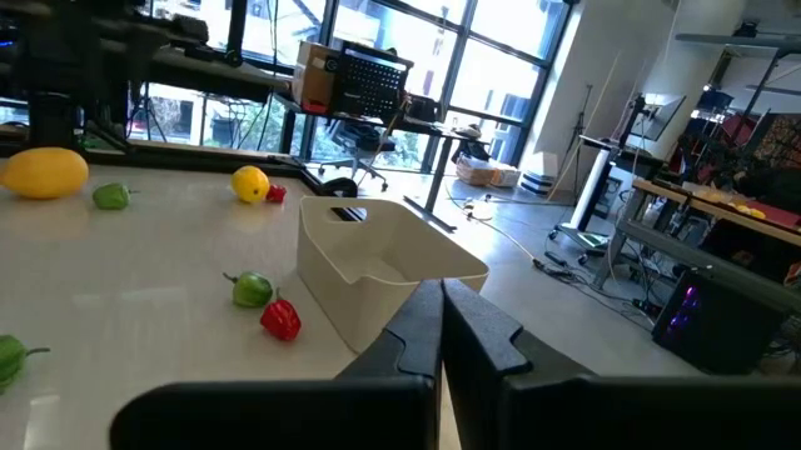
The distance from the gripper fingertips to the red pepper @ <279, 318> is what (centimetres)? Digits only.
27.1
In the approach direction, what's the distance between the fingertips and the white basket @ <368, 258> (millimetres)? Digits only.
385
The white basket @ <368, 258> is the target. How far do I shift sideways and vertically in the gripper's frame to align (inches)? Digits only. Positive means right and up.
[-2.5, -6.7]
